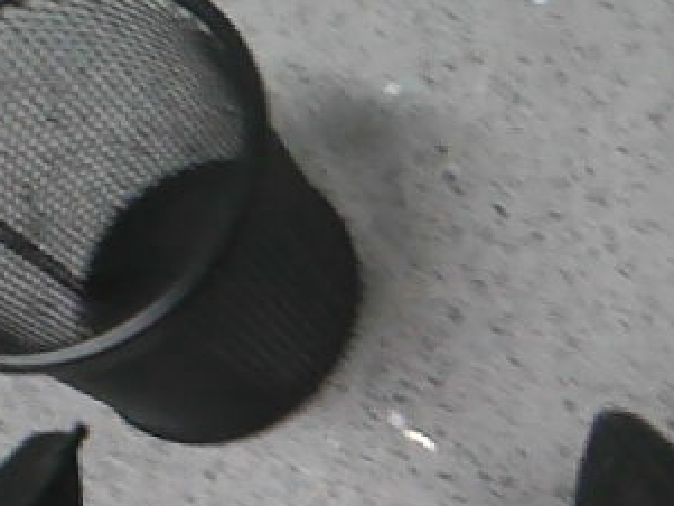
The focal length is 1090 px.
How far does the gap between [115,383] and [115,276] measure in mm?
85

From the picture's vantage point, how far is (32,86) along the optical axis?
0.260 metres

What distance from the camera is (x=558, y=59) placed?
30.6 centimetres

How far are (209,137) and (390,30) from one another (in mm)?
65

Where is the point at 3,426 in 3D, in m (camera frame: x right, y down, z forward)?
(-0.092, 0.048, 0.306)

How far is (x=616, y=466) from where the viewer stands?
0.101m

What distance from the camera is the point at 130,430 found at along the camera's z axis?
0.297 metres

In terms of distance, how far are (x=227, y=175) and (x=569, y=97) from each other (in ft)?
0.324

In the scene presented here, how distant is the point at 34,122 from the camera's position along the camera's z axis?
0.269 meters

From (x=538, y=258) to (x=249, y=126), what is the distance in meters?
0.105

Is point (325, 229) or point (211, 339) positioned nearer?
point (211, 339)

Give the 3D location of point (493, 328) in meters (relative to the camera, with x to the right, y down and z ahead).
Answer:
(0.040, 0.019, 0.283)

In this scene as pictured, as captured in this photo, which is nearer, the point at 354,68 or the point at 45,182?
the point at 45,182

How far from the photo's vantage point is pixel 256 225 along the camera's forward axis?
0.704 feet

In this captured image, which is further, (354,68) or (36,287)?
(354,68)

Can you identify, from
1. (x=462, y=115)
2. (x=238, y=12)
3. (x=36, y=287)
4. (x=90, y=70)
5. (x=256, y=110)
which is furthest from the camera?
(x=238, y=12)

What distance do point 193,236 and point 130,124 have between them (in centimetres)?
3.8

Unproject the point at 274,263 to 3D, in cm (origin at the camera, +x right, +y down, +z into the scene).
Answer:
(-1.3, 0.2, 23.0)

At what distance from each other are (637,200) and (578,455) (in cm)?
6.8

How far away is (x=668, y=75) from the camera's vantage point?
29.6 cm

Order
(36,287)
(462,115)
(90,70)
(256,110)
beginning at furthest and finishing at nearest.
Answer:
(462,115) > (36,287) > (90,70) > (256,110)

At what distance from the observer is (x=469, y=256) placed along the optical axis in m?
0.291

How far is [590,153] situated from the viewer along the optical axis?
11.56 inches
